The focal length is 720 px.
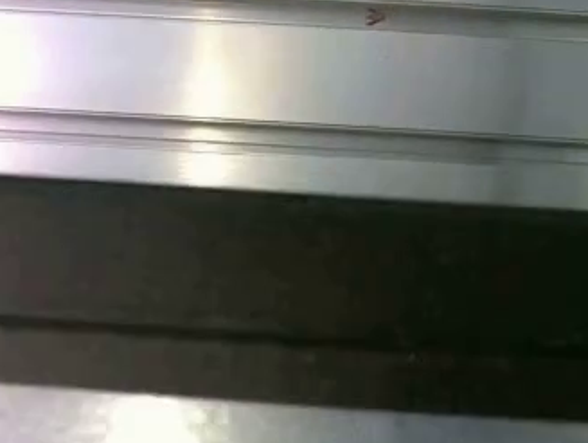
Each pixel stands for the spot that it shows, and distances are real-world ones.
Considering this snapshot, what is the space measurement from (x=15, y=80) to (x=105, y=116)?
3.0cm

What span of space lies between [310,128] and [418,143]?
3.4 centimetres

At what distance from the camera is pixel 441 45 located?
0.22 metres

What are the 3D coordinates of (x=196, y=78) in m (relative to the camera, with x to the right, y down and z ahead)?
(-0.030, -0.045, 0.230)

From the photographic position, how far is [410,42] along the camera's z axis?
0.22 m

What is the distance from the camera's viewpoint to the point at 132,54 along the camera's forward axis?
23.2 cm

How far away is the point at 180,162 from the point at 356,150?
0.06 metres

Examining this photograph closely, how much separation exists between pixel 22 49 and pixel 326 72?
0.10m

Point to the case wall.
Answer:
(394, 281)

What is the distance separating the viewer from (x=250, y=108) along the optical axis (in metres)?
0.23

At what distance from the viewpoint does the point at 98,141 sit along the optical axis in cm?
23.5

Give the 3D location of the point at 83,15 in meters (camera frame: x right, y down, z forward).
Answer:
(-0.065, -0.065, 0.234)

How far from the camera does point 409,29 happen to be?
0.22m

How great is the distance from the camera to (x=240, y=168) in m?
0.23

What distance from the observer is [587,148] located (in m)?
0.21
